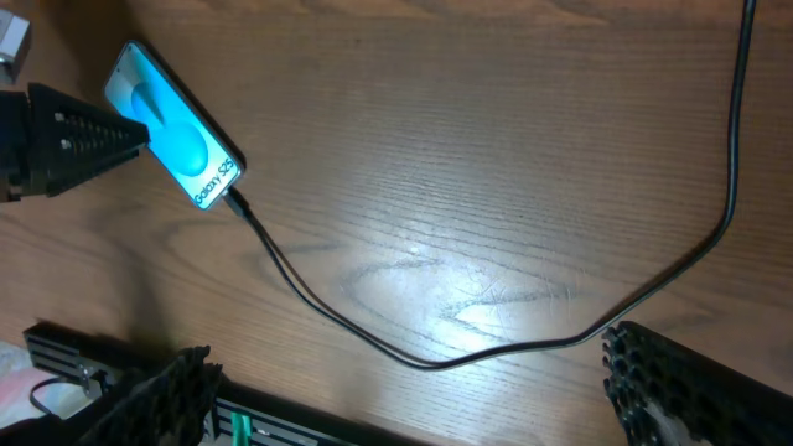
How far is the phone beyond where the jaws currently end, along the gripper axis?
approximately 27.3 cm
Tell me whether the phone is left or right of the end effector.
left
